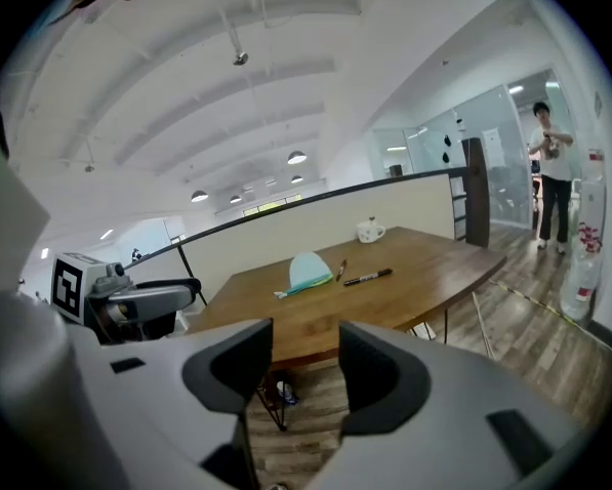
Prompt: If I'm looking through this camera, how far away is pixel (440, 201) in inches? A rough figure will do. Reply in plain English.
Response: Looking through the camera, pixel (440, 201) is about 32 inches away.

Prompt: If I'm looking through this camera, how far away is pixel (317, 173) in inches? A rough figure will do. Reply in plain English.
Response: Looking through the camera, pixel (317, 173) is about 211 inches away.

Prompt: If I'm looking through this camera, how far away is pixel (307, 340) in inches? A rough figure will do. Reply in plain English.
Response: Looking through the camera, pixel (307, 340) is about 11 inches away.

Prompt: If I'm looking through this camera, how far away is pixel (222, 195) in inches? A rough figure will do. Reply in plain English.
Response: Looking through the camera, pixel (222, 195) is about 201 inches away.

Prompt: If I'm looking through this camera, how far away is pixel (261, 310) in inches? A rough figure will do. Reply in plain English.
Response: Looking through the camera, pixel (261, 310) is about 17 inches away.

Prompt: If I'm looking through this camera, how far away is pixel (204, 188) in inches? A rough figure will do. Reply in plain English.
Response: Looking through the camera, pixel (204, 188) is about 177 inches away.

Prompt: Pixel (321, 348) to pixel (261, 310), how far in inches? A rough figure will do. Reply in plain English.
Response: The Euclidean distance from pixel (321, 348) to pixel (261, 310) measures 9 inches.

